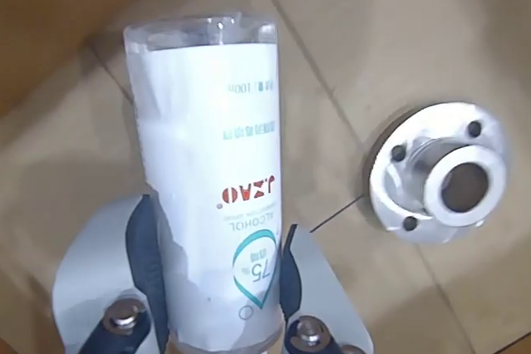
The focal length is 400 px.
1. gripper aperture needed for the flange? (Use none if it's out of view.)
Probably around 4.9 cm.
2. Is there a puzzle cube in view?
no
